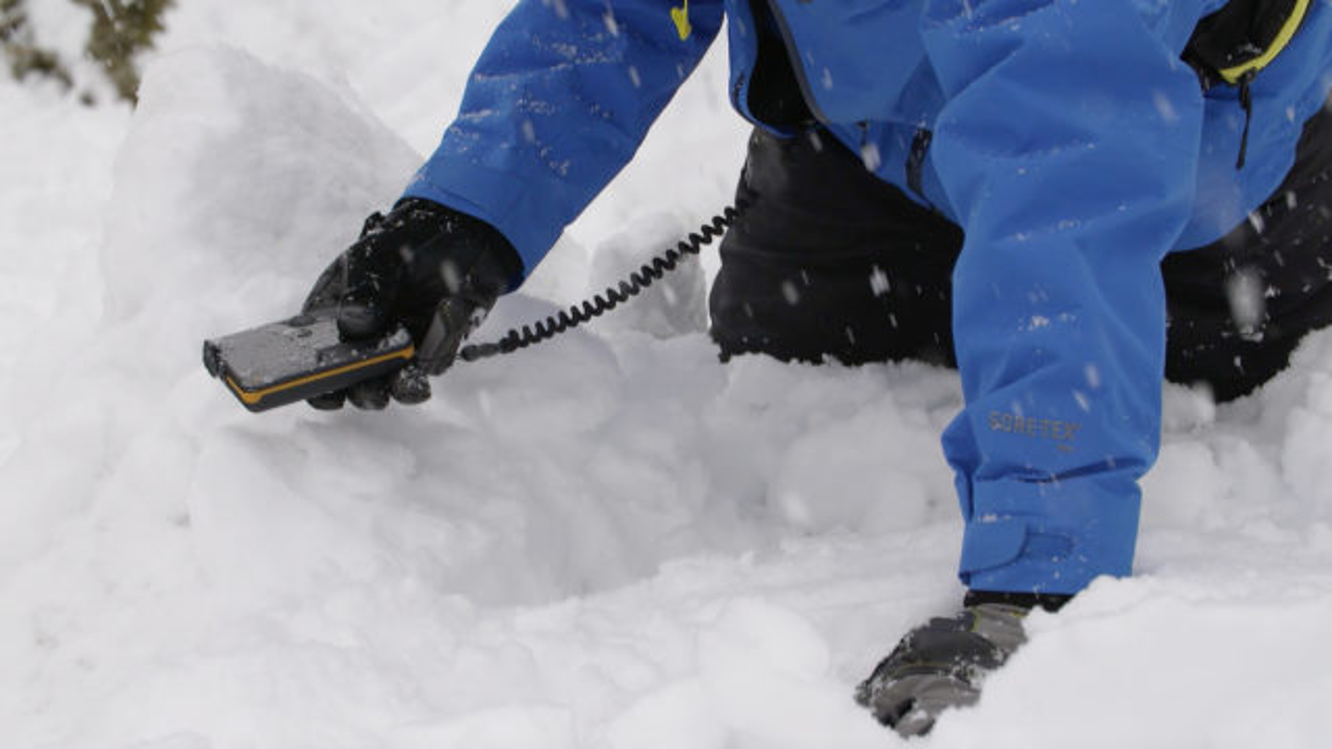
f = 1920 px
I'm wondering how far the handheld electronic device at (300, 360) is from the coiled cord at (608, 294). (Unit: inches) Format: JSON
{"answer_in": 10.8}

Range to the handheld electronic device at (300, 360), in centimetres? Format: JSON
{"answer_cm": 104.6}

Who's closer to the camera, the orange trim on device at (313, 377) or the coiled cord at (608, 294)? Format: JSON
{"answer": "orange trim on device"}

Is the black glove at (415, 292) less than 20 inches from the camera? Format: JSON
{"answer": false}

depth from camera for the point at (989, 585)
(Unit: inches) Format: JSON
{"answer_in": 35.5}

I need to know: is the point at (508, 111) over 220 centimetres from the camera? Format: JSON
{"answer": false}

